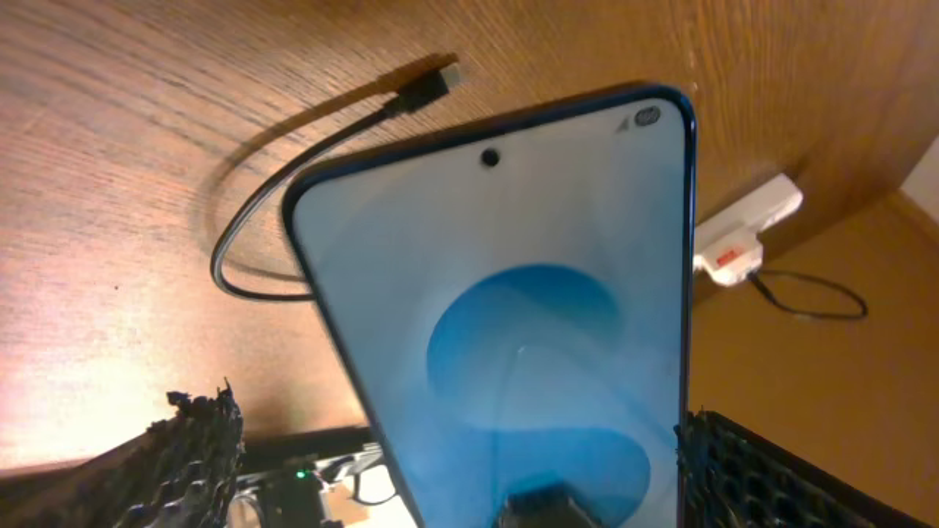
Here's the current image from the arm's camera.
**Question:** To carry something from the phone over to the white adapter, which direction in the camera image does the arm travel, right or left?
(A) right
(B) left
**Answer:** (A)

**Question:** If this photo were printed on thin paper and viewed from the printed side, on which side would the white adapter be: left or right?
(A) right
(B) left
**Answer:** (A)

**Question:** If a ripple spread out evenly in all directions from the camera, which object would it pass second, the white adapter or the phone?
(A) the white adapter
(B) the phone
**Answer:** (A)

**Question:** Comparing closeness to the camera, which of these claims is a mistake: the phone is nearer or the white adapter is nearer?
(A) the white adapter is nearer
(B) the phone is nearer
**Answer:** (A)

